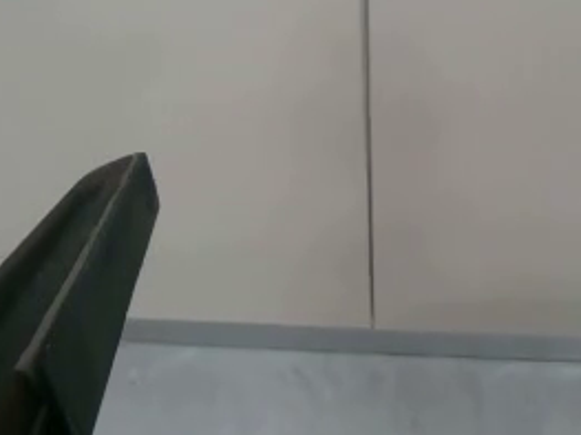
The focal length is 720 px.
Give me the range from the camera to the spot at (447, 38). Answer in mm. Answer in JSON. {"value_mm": 543}
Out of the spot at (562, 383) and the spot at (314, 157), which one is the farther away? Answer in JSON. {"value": "spot at (562, 383)"}
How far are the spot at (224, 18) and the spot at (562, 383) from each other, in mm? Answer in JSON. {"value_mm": 571}
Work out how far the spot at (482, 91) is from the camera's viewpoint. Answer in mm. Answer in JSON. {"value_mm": 568}
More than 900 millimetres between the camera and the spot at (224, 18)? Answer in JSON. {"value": false}
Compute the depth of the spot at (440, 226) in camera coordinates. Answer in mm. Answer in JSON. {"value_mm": 671}
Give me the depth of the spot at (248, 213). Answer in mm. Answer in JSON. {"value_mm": 694}
